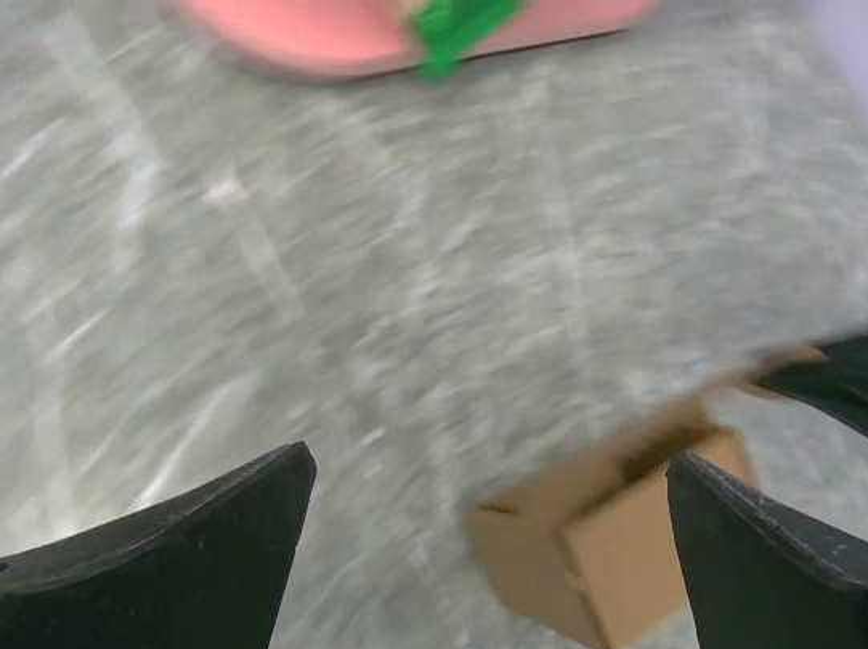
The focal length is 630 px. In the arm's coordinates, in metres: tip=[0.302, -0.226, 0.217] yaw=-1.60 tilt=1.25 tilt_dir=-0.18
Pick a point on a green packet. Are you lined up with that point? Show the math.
Green packet: pixel (446, 24)
Spot straight below the gripper: (345, 541)
Error right in the image ≈ 0.018 m
Error up in the image ≈ 0.294 m
Image right, in the arm's axes = (cos(yaw), sin(yaw)) = (cos(-1.60), sin(-1.60)) = (-0.029, -1.000)
Image up, in the arm's axes = (-sin(yaw), cos(yaw)) = (1.000, -0.029)
Move = error right × image right + error up × image up = 0.018 × (-0.029, -1.000) + 0.294 × (1.000, -0.029) = (0.293, -0.027) m
Goal = tip + move = (0.302, -0.226) + (0.293, -0.027) = (0.595, -0.253) m
Length of the move = √(0.293² + (-0.027)²) = 0.294 m
Lined up (within 0.02 m)? 0.294 ≥ 0.02, so no
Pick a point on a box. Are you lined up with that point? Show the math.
Box: pixel (575, 544)
Spot straight below the gripper: (345, 541)
Error right in the image ≈ 0.075 m
Error up in the image ≈ -0.007 m
Image right, in the arm's axes = (cos(yaw), sin(yaw)) = (cos(-1.60), sin(-1.60)) = (-0.029, -1.000)
Image up, in the arm's axes = (-sin(yaw), cos(yaw)) = (1.000, -0.029)
Move = error right × image right + error up × image up = 0.075 × (-0.029, -1.000) + (-0.007) × (1.000, -0.029) = (-0.009, -0.075) m
Goal = tip + move = (0.302, -0.226) + (-0.009, -0.075) = (0.293, -0.301) m
Length of the move = √((-0.009)² + (-0.075)²) = 0.076 m
Lined up (within 0.02 m)? 0.076 ≥ 0.02, so no
